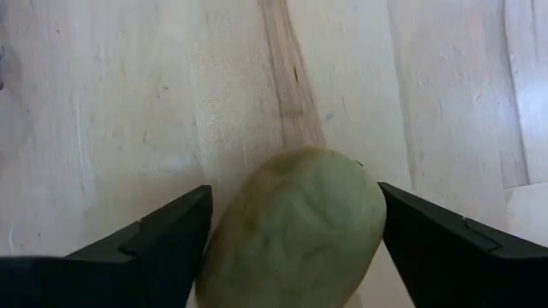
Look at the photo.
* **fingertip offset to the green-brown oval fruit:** left: 0 cm, down: 0 cm, back: 2 cm
